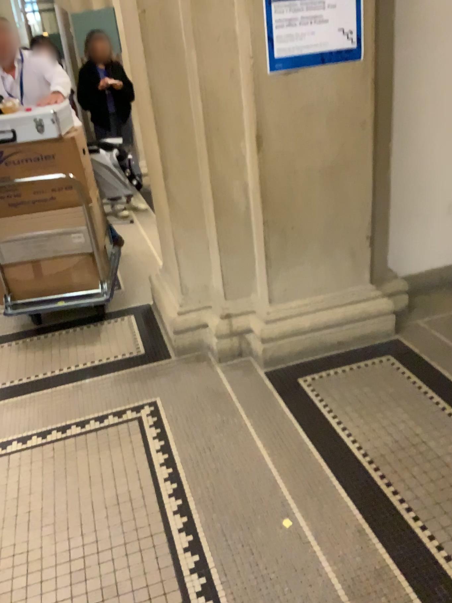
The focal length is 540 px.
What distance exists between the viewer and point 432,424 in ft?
6.93

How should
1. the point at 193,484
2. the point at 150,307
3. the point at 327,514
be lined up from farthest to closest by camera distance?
the point at 150,307, the point at 193,484, the point at 327,514

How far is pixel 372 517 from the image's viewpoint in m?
1.74

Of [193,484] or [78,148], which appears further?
[78,148]

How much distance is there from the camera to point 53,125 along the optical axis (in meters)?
2.73

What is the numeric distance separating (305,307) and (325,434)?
68 centimetres

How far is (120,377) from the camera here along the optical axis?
265cm

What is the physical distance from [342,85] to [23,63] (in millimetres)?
2146

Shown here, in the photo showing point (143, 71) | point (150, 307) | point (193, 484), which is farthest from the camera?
point (150, 307)

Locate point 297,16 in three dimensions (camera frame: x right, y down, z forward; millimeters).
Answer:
(278, -1106, 2066)

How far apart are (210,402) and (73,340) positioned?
106cm

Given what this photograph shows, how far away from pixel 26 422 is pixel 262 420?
1056mm

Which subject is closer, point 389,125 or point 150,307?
point 389,125

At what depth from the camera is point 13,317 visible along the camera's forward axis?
10.5 feet

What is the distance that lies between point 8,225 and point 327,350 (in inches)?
70.5

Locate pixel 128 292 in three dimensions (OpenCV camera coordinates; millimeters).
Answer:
(-649, -58, 3558)

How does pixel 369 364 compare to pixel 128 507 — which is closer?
pixel 128 507

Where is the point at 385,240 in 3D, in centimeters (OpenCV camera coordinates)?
(83, -32, 280)

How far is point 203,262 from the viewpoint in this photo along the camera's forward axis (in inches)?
104

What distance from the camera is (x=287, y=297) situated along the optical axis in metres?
2.59

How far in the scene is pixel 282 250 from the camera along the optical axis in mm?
2474

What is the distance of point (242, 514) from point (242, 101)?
1.60 m

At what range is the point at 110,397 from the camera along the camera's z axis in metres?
2.50
